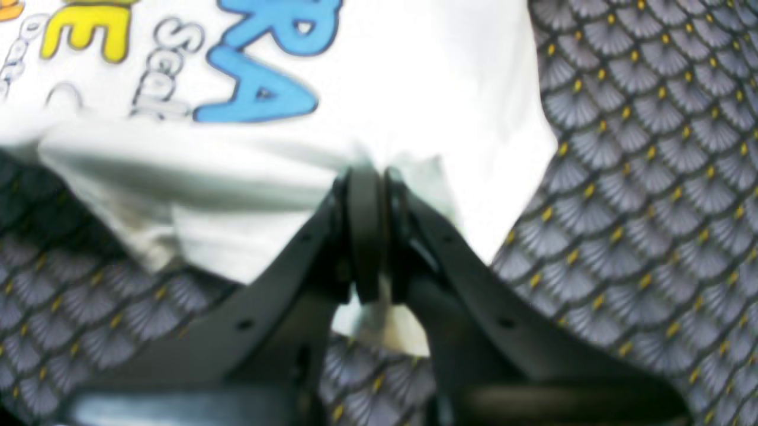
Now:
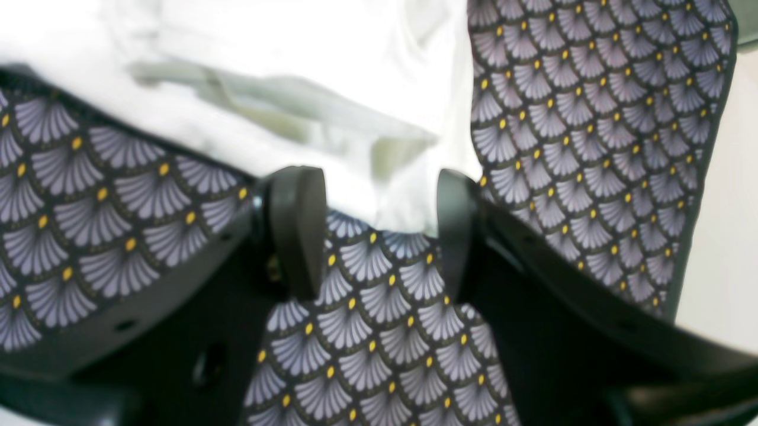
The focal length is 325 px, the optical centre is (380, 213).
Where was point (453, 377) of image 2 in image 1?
hidden
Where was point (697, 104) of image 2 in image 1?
out of view
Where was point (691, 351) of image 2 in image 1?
on the gripper
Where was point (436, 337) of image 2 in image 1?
hidden
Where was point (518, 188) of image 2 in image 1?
[605, 154]
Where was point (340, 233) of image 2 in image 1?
hidden
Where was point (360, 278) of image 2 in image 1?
hidden
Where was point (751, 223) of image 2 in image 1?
out of view
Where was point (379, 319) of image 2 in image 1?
hidden
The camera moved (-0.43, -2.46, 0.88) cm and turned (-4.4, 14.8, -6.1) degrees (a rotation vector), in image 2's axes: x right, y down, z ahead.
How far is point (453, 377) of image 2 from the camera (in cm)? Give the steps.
In image 1: hidden, so can't triangulate
Estimated depth: about 20.4 cm
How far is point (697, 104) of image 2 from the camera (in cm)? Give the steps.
In image 1: out of view, so can't triangulate
Estimated depth: about 27.7 cm
